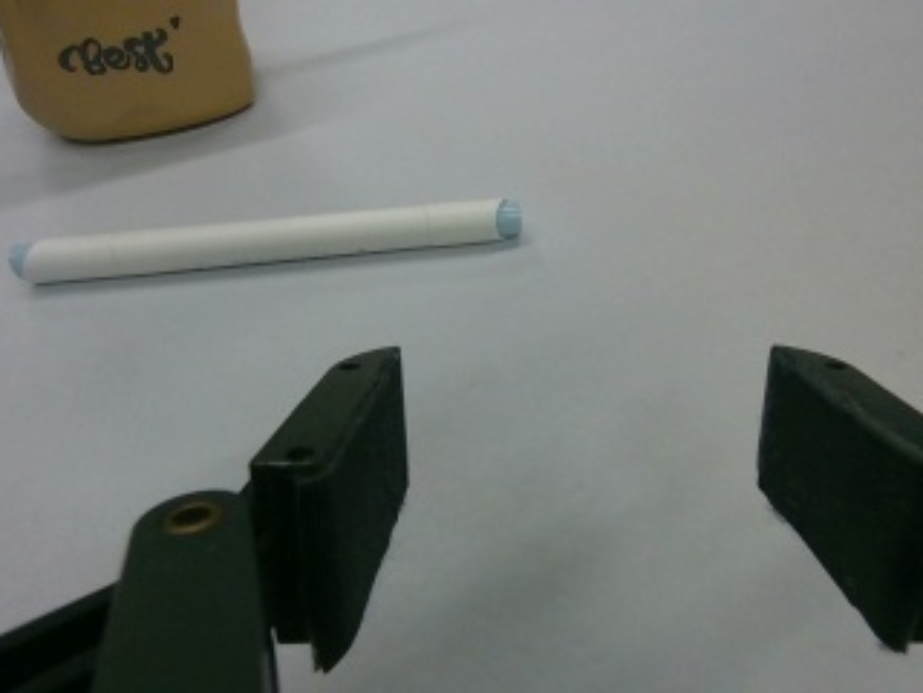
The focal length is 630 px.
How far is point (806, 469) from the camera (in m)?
0.088
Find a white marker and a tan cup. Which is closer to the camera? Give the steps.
White marker: pixel (122, 252), depth ≈ 17.7 cm
Tan cup: pixel (128, 67), depth ≈ 20.4 cm
Comparison: 17.7 < 20.4
Closer to the camera: white marker
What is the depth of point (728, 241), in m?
0.198
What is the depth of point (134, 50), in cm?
20.1
